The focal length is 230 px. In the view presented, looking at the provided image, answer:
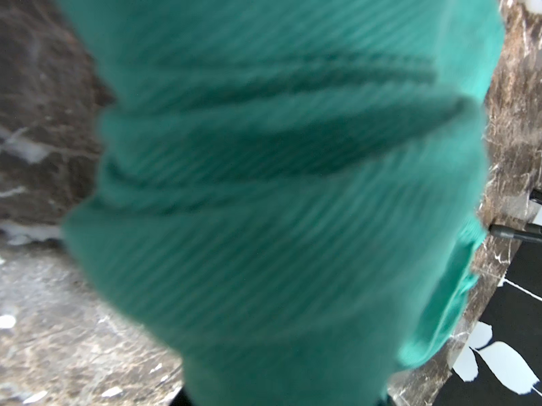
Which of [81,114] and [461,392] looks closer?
[81,114]

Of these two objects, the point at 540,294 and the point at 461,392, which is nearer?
the point at 540,294

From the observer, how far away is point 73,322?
0.305ft

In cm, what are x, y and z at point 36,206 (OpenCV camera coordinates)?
(-7.4, 0.1, 7.7)

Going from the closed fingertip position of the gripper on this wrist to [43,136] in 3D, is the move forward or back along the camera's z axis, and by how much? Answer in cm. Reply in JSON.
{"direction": "back", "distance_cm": 2.4}

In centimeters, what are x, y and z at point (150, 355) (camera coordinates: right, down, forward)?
(-5.7, 6.8, 11.3)

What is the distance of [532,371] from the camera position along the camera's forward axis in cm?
45.6

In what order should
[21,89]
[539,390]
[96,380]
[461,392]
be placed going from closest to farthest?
[21,89] < [96,380] < [539,390] < [461,392]

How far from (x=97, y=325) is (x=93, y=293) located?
14mm

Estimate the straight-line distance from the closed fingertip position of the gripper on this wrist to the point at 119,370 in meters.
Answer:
0.08

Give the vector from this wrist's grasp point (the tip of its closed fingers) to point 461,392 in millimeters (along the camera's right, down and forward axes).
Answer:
(447, 373, 425)

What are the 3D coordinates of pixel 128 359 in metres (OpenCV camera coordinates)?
(-0.064, 0.066, 0.109)

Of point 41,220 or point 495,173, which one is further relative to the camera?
point 495,173

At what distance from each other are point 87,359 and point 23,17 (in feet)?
0.37

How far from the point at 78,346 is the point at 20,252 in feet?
0.14

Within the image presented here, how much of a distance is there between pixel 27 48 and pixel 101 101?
1.8cm

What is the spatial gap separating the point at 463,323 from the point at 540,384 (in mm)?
230

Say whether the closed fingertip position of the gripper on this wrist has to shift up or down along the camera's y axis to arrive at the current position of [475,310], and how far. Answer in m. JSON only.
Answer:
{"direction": "down", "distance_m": 0.156}

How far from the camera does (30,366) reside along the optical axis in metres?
0.09

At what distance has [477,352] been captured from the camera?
1.693 feet

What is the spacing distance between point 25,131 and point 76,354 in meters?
0.08

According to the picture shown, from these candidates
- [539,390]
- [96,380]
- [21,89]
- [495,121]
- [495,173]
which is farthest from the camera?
[539,390]

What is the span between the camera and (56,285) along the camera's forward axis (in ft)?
0.28

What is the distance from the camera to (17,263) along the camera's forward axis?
79 mm

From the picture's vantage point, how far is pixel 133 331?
0.11 metres

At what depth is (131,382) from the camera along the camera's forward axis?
11.3 centimetres

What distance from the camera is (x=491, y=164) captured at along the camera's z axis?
25.5 centimetres
